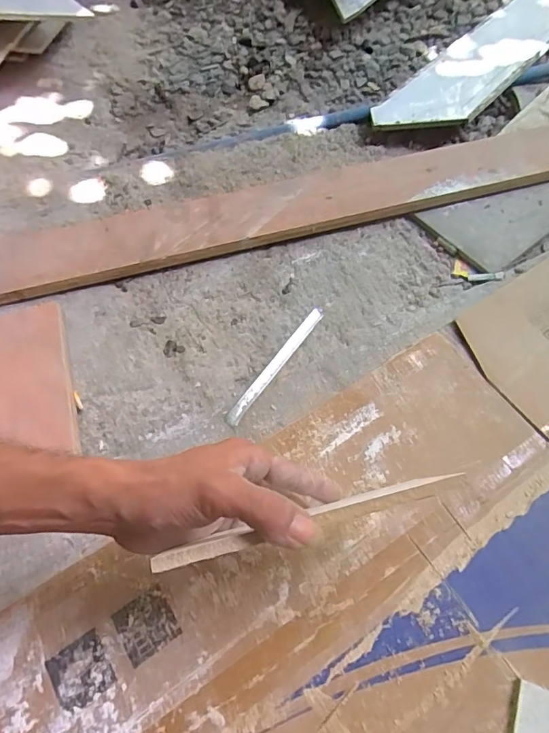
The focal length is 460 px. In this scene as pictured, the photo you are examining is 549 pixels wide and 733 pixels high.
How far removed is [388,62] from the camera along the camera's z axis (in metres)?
0.853

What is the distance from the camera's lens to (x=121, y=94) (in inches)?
32.12

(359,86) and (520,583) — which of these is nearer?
(520,583)

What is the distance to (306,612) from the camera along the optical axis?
0.404 metres

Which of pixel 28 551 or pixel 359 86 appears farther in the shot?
pixel 359 86

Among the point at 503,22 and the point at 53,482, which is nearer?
the point at 53,482

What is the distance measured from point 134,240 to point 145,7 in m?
0.679

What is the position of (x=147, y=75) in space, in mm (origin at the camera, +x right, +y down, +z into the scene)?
(-231, -528, 845)

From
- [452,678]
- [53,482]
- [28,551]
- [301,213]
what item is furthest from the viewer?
[301,213]

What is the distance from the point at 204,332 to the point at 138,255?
0.443 ft

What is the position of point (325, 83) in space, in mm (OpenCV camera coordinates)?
(91, -506, 833)

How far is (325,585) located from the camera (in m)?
0.414

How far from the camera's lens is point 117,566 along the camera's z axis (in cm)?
42.8

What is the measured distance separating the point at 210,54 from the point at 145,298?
579 mm

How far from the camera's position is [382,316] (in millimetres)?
564

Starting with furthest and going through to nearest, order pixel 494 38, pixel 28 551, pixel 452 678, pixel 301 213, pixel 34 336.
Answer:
pixel 494 38 → pixel 301 213 → pixel 34 336 → pixel 28 551 → pixel 452 678

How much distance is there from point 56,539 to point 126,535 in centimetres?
20.9

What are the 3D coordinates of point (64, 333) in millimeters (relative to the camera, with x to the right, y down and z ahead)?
(-238, -37, 525)

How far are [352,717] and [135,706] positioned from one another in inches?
6.95

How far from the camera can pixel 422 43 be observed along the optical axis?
0.874m

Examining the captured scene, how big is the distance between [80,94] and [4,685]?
866 mm

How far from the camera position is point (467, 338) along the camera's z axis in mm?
531

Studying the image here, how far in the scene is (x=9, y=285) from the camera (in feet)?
1.870
